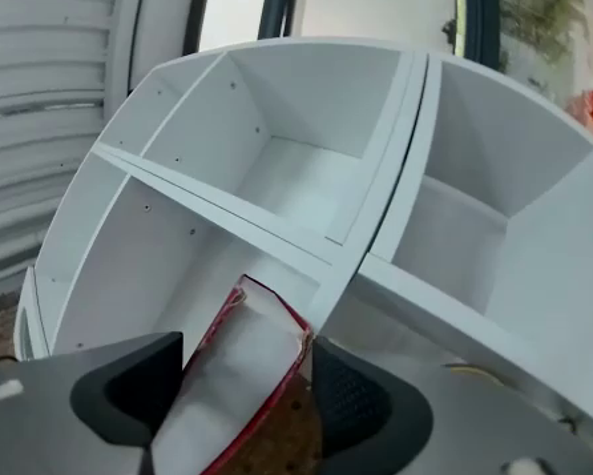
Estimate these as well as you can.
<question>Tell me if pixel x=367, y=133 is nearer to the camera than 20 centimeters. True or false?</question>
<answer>false</answer>
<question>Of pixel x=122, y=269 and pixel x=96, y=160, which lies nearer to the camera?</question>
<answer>pixel x=122, y=269</answer>
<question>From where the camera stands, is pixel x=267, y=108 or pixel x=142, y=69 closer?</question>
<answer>pixel x=267, y=108</answer>
